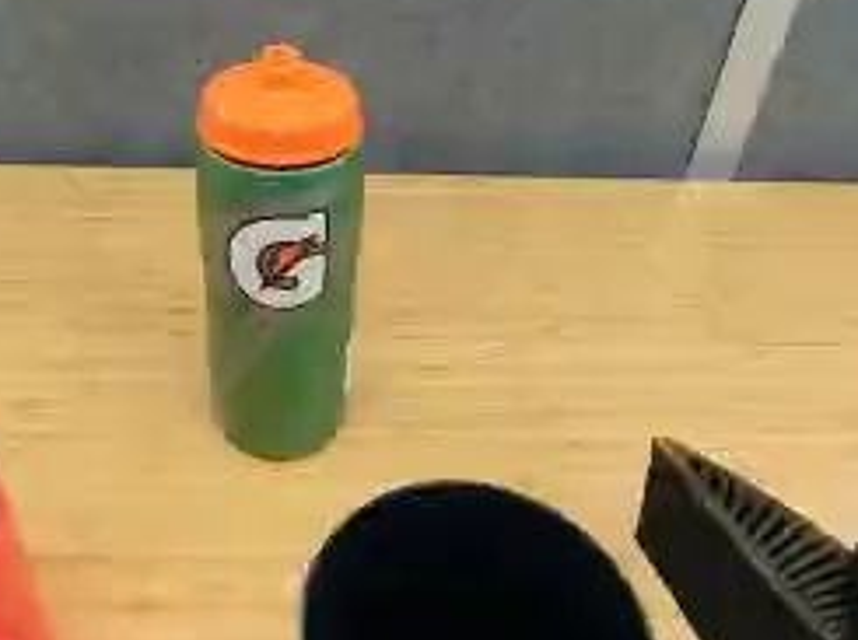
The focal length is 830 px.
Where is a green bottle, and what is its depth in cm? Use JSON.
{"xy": [274, 159], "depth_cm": 34.1}
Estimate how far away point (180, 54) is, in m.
0.66
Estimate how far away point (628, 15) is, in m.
0.64
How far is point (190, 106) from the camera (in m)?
0.69
